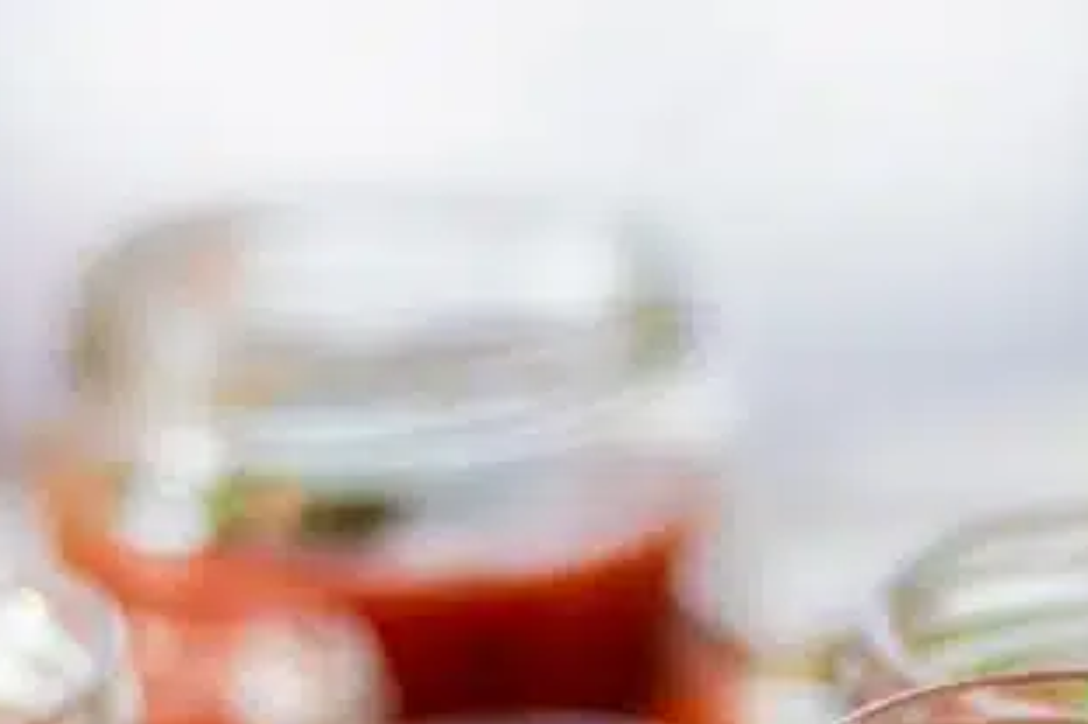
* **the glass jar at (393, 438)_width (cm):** 7.5
